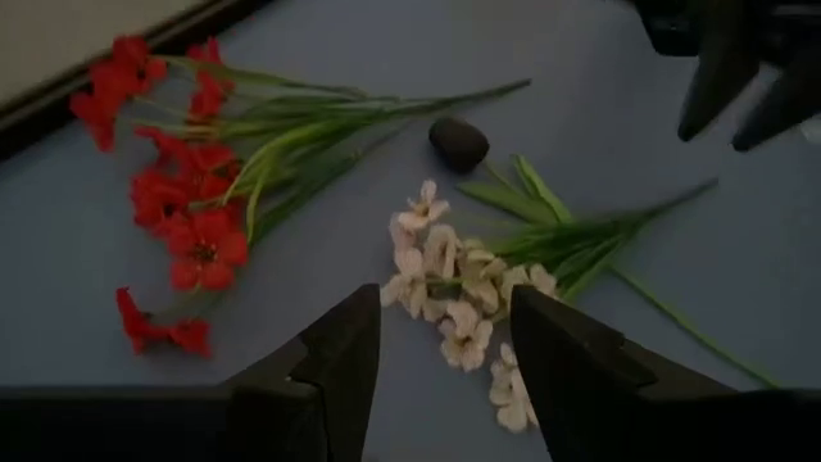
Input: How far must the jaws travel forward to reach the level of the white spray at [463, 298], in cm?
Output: 12.3 centimetres
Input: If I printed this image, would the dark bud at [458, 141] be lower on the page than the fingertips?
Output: no
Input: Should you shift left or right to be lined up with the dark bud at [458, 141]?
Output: right
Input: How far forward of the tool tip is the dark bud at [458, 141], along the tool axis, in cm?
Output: 21.6 centimetres
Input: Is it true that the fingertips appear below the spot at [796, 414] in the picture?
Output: no
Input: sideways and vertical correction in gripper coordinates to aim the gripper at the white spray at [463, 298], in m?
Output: right 0.019 metres; down 0.064 metres
